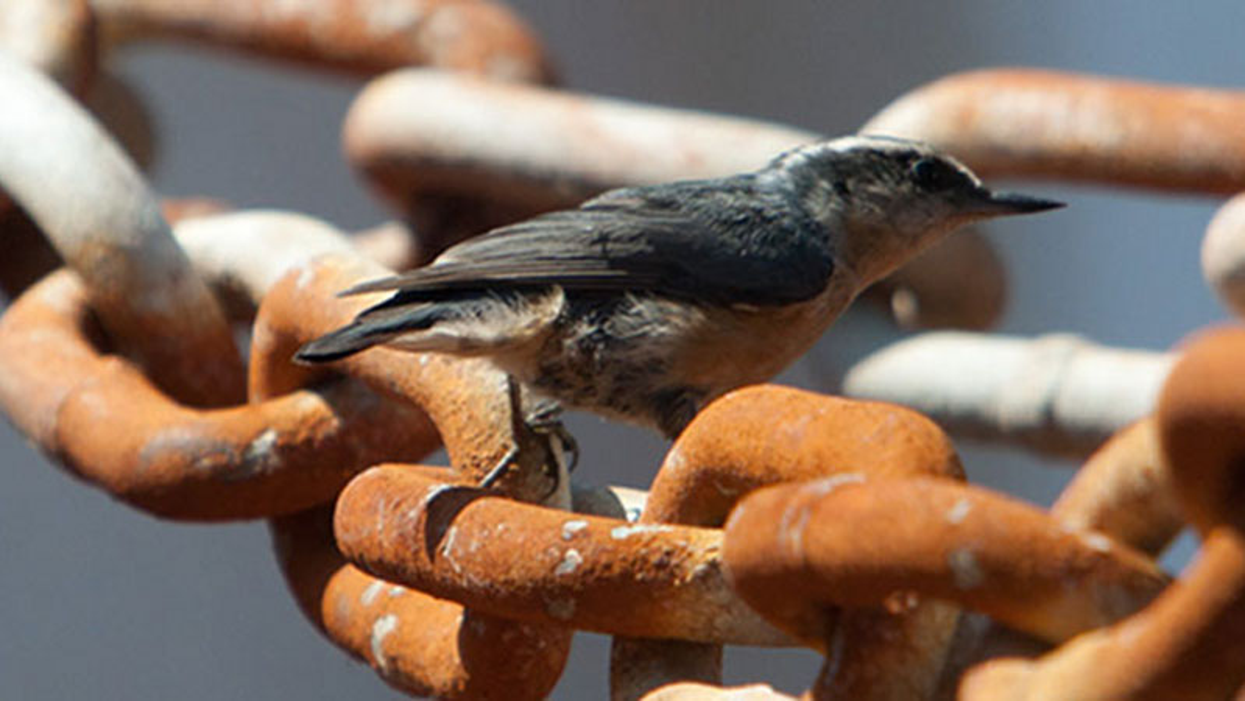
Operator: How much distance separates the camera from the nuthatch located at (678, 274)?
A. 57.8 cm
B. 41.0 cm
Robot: B.
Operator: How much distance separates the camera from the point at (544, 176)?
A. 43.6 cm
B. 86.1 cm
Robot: A.
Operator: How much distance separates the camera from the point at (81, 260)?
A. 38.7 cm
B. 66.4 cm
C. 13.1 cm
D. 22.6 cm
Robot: A.
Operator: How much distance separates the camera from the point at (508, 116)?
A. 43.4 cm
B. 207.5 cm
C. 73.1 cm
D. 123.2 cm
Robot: A.
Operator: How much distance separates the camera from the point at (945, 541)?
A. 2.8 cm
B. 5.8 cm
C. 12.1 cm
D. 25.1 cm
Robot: D.
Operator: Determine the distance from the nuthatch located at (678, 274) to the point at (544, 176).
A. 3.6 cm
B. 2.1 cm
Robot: A.
